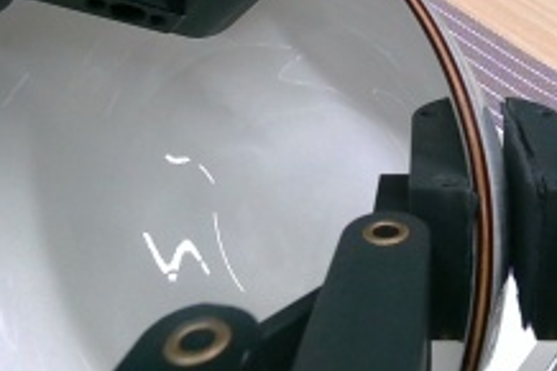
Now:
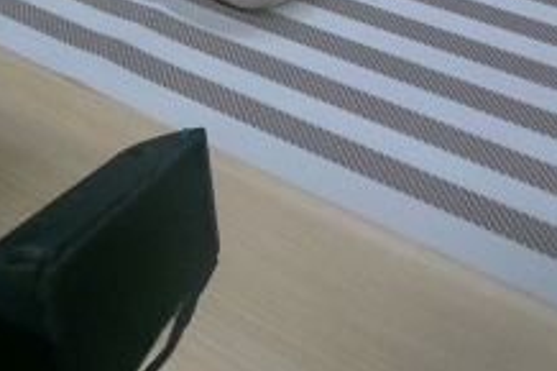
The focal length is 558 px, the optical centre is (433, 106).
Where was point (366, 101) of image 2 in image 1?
out of view
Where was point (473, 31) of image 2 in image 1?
out of view
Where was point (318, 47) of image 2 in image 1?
out of view
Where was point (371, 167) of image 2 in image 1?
out of view
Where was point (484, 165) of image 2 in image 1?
out of view
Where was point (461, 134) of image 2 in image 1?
out of view
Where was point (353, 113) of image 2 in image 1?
out of view
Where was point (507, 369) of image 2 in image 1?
out of view
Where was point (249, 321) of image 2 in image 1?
out of view
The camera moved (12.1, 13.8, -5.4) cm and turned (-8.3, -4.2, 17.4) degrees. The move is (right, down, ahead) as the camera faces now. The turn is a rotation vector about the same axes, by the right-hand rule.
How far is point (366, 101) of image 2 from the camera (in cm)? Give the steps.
In image 1: out of view, so can't triangulate
Depth ≈ 22.8 cm
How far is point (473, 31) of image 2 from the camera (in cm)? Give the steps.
In image 1: out of view, so can't triangulate
Depth ≈ 24.9 cm
